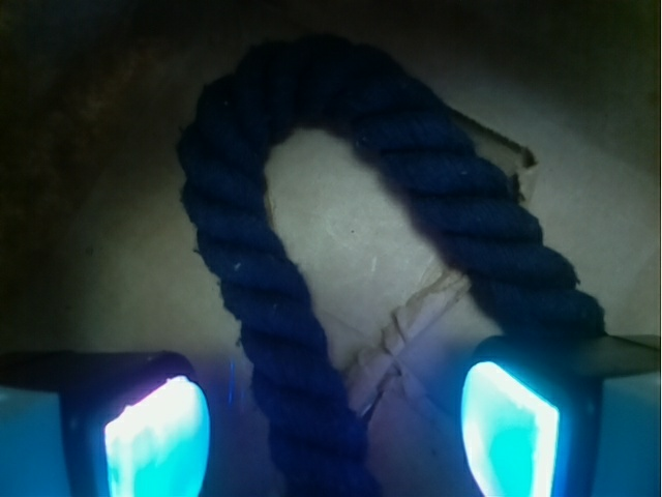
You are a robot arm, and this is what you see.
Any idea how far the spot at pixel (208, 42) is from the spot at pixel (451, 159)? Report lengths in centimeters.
Looks like 7 centimeters.
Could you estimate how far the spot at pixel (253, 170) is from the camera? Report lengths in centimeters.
About 8 centimeters from the camera.
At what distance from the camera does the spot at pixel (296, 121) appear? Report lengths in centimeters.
Roughly 8 centimeters from the viewpoint.
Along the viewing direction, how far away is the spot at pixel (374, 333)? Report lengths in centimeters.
8 centimeters from the camera.
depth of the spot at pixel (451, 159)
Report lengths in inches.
The depth is 3 inches.
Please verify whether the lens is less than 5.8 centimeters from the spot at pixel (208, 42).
no
